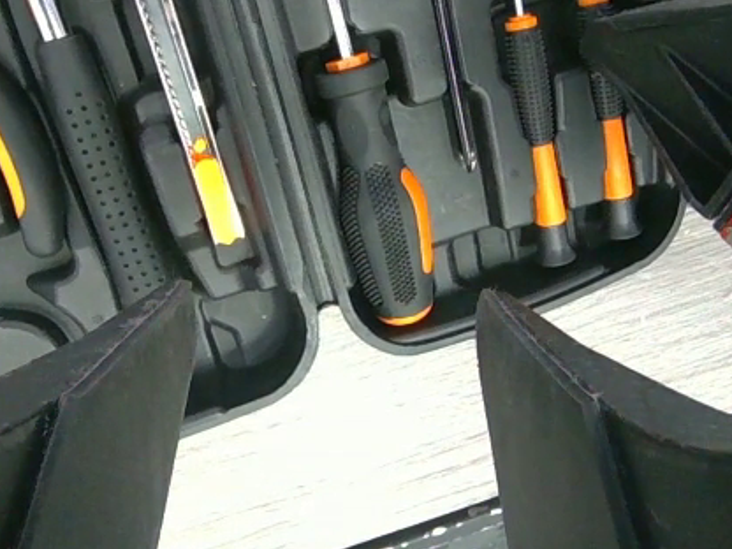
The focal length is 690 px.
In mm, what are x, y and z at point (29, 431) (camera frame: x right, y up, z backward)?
(-35, -17, -72)

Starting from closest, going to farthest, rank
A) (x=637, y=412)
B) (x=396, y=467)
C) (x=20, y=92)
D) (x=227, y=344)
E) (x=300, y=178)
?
(x=637, y=412), (x=20, y=92), (x=300, y=178), (x=227, y=344), (x=396, y=467)

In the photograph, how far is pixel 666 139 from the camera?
8.78 inches

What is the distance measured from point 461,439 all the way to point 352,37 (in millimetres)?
188

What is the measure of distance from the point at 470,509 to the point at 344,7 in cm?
23.7

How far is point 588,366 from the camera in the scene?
10.0 cm

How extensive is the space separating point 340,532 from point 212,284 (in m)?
0.145

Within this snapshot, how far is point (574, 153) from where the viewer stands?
0.256 meters

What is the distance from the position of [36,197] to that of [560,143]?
180mm

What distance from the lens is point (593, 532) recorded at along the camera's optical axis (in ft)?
0.277

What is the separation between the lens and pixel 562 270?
0.893ft

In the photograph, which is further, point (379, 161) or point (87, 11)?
point (379, 161)

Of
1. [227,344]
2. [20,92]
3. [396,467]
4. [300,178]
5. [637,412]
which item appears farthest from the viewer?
[396,467]

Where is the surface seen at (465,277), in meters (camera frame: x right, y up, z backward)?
(0.037, -0.001, -0.264)

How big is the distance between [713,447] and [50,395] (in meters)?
0.074

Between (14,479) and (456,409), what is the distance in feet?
0.846

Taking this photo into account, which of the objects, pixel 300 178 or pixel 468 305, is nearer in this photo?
pixel 300 178

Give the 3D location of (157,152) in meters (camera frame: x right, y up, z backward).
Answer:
(-0.066, 0.039, -0.215)

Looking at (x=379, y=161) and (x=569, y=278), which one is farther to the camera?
(x=569, y=278)

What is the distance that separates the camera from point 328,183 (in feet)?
0.766

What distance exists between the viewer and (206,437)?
0.285 m

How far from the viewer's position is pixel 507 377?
0.408 feet

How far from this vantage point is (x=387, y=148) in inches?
9.02
